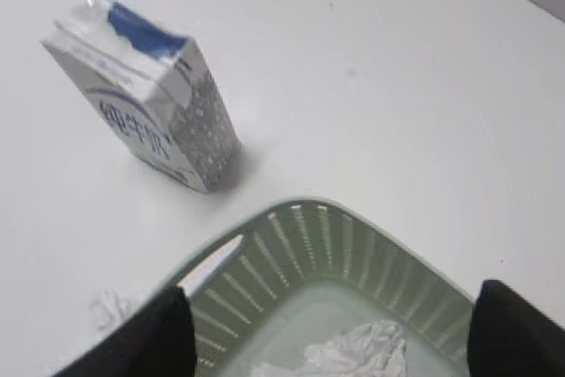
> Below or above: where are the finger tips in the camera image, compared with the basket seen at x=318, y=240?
below
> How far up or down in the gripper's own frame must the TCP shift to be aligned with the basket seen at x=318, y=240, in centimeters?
down: 4.3
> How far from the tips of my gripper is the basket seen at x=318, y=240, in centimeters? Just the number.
13.8
